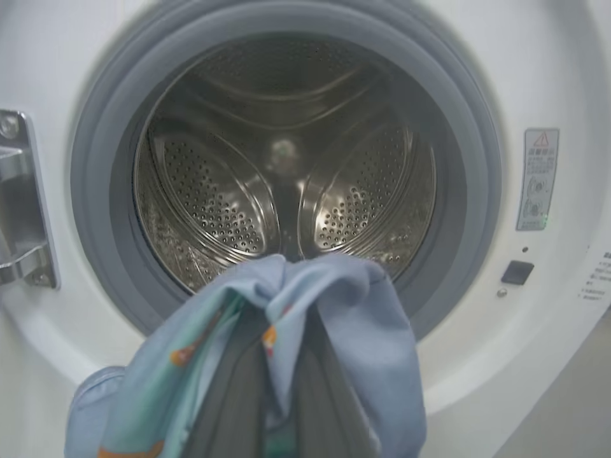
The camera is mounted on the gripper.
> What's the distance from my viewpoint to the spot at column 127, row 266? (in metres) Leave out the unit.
0.242
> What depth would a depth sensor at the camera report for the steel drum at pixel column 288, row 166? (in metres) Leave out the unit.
0.494
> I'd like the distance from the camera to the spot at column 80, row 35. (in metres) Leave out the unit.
0.162
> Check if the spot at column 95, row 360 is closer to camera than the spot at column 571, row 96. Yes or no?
no
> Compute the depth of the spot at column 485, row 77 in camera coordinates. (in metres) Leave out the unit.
0.196
